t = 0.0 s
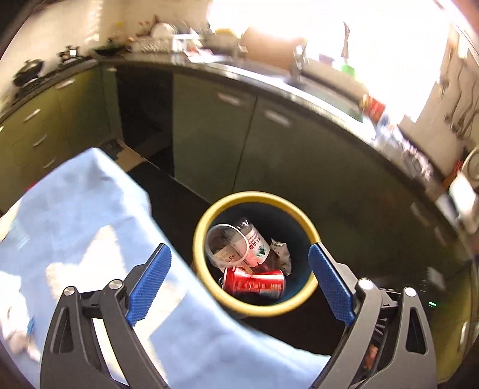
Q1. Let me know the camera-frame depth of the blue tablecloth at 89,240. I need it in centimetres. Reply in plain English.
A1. From the lens, the blue tablecloth at 89,240 is about 19.8 centimeters away.

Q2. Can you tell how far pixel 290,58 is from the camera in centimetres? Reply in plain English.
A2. The z-distance from the camera to pixel 290,58 is 75.0 centimeters.

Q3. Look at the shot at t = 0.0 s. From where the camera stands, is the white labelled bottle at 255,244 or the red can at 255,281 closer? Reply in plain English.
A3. Between the white labelled bottle at 255,244 and the red can at 255,281, the lens is nearest to the red can.

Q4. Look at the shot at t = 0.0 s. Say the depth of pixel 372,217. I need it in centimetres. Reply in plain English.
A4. Pixel 372,217 is at a depth of 54.0 centimeters.

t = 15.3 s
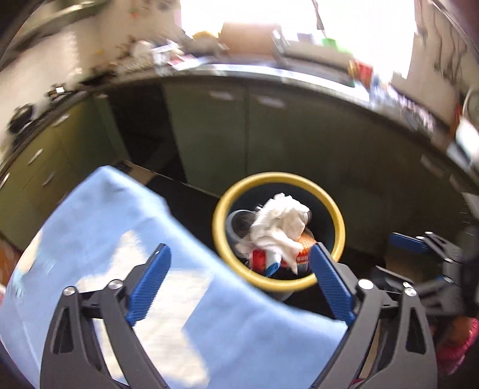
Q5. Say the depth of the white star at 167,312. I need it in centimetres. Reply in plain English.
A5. The white star at 167,312 appears at a camera distance of 17.1 centimeters.

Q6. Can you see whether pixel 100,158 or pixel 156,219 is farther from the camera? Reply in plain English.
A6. Of pixel 100,158 and pixel 156,219, the one farther from the camera is pixel 100,158.

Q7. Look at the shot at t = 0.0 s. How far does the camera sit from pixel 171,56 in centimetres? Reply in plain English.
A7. Seen from the camera, pixel 171,56 lies at a depth of 71.4 centimeters.

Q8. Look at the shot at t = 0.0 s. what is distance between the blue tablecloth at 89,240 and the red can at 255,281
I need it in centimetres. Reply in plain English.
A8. As the crow flies, the blue tablecloth at 89,240 to the red can at 255,281 is 27.3 centimeters.

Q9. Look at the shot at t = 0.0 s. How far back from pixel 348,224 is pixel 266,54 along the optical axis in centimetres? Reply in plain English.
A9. The extra depth of pixel 266,54 over pixel 348,224 is 17.5 centimeters.

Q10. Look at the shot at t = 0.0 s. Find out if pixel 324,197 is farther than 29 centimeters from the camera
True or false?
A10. true

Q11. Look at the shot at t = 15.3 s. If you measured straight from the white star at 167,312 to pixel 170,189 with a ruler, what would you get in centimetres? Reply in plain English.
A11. The Euclidean distance from the white star at 167,312 to pixel 170,189 measures 110.9 centimeters.

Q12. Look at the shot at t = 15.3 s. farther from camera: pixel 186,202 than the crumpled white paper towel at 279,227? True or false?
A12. true

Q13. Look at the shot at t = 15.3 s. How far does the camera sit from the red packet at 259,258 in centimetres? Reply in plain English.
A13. Relative to the camera, the red packet at 259,258 sits at a depth of 29.2 centimeters.

